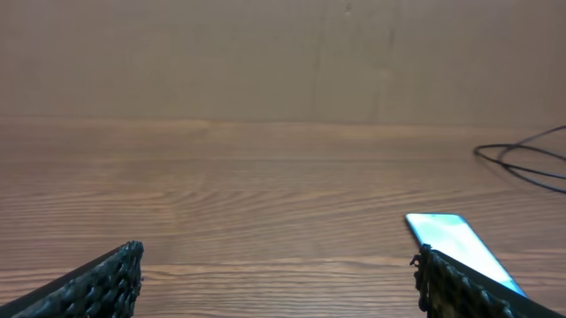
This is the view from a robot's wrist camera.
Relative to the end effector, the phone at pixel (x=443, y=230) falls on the right.
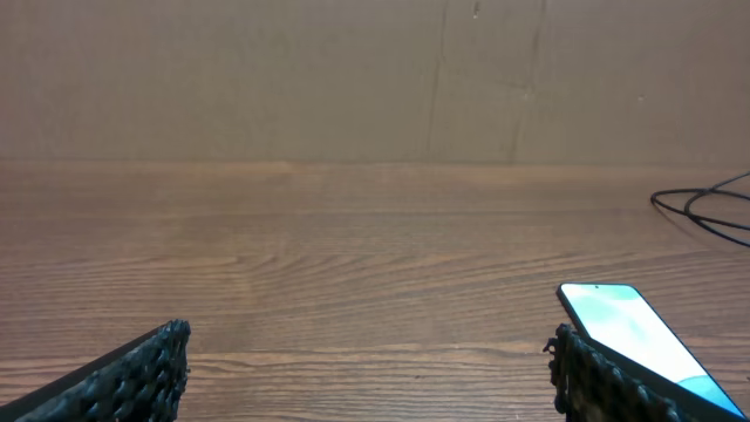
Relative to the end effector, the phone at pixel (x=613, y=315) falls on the right.
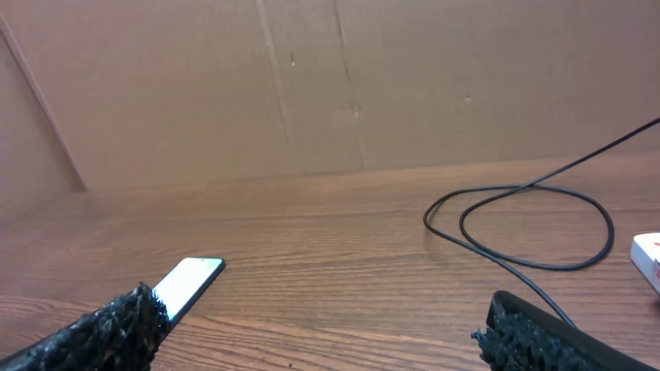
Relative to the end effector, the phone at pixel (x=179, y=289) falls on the left.
